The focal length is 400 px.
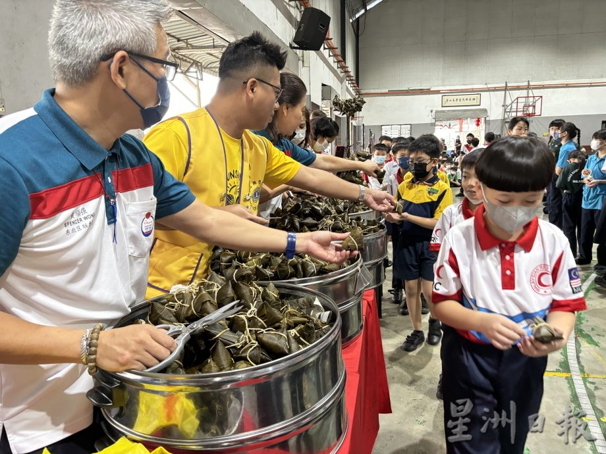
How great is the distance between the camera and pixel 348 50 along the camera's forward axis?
51.1 ft

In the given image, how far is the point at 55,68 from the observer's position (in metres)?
0.85

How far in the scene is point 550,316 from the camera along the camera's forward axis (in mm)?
1296

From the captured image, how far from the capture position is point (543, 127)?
16625mm

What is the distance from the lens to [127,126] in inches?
36.9

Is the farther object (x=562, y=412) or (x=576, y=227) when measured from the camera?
(x=576, y=227)

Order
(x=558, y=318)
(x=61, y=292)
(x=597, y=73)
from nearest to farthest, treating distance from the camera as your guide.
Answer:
(x=61, y=292) → (x=558, y=318) → (x=597, y=73)

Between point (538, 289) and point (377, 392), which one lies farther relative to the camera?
point (377, 392)

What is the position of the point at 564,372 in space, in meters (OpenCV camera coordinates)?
(1.93, 1.07, 2.96)

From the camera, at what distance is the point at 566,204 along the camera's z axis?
19.1 feet

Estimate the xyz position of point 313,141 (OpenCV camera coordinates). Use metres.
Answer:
(0.11, -0.89, 4.16)

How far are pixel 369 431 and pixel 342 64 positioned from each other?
40.3 feet

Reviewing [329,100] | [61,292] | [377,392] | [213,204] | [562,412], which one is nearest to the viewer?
[61,292]

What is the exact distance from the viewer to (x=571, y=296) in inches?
50.1

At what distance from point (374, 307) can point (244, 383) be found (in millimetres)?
1511

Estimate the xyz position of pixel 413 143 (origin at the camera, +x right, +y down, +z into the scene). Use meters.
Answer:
(0.90, -0.68, 3.24)

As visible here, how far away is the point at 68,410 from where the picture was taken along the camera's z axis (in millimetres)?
881

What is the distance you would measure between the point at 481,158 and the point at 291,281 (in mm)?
734

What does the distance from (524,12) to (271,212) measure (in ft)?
61.2

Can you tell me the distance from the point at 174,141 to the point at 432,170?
2265 mm

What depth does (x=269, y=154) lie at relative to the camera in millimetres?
2018

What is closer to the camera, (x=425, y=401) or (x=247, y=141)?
(x=247, y=141)

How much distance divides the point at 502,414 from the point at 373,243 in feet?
3.44
